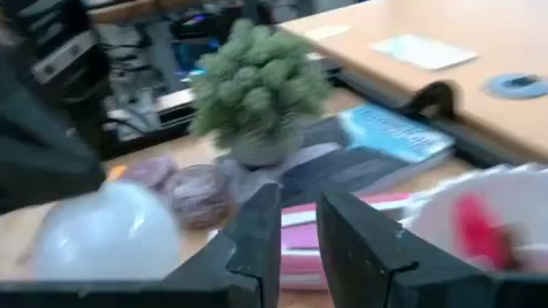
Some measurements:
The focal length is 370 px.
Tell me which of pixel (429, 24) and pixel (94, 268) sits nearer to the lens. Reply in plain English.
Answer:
Looking at pixel (429, 24) and pixel (94, 268), what sits nearer the lens is pixel (94, 268).
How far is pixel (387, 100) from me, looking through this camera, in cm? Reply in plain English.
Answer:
From the lens, pixel (387, 100) is about 48.3 cm away.
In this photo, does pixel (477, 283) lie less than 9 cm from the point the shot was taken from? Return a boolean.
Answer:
true
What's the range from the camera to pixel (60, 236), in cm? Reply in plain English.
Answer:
The camera is separated from pixel (60, 236) by 14.7 cm.
